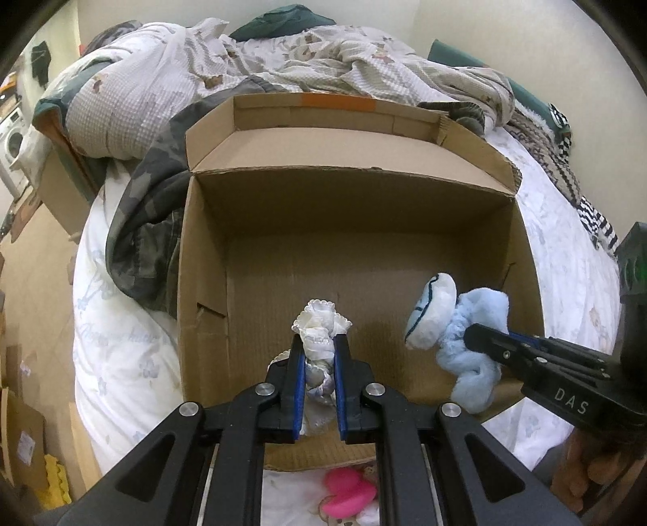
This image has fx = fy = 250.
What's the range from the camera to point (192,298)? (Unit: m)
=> 0.136 meters
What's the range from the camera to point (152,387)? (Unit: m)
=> 0.184 meters
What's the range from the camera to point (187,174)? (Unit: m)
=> 0.233 meters
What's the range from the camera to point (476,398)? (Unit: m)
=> 0.136 meters
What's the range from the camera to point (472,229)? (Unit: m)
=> 0.252 meters
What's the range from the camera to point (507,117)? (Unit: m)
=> 0.557 meters
